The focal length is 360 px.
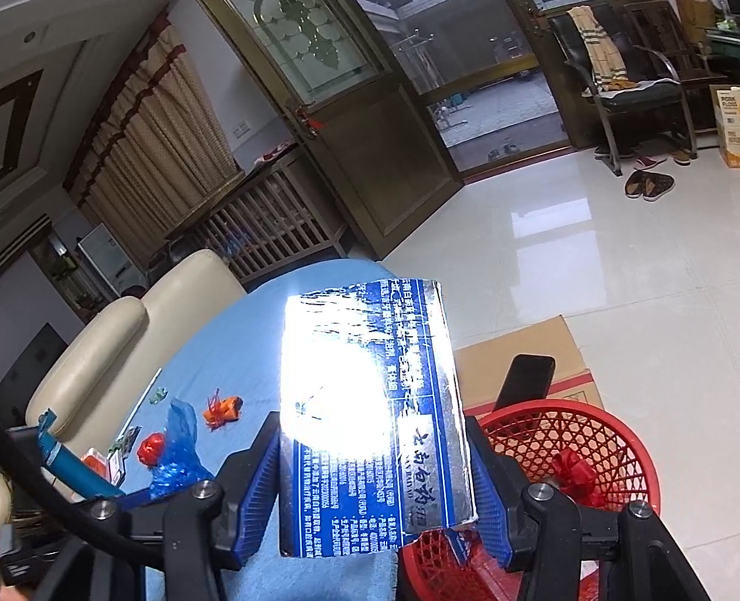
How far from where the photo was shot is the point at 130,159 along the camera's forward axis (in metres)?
3.022

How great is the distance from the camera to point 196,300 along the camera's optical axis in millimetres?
1133

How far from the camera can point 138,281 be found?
4008 millimetres

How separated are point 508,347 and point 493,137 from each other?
2.513 m

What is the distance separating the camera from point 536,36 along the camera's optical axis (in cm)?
168.1

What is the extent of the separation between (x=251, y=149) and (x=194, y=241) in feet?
3.030

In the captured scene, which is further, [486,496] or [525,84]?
[525,84]

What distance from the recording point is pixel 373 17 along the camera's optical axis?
2085 mm

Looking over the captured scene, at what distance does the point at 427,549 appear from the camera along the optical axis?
28.2 centimetres

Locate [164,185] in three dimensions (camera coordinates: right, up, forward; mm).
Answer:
(-2110, 1221, 3181)

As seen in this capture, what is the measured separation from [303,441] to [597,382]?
105.9 cm

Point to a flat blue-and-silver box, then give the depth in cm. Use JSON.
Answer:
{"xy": [368, 410], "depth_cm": 9.9}

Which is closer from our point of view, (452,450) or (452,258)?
(452,450)

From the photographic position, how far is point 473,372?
58.0cm

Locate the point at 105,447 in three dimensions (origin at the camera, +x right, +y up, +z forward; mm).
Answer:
(-757, -405, 760)

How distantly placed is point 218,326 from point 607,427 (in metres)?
0.928

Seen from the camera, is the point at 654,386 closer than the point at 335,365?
No

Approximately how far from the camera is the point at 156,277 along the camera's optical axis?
3.652 m
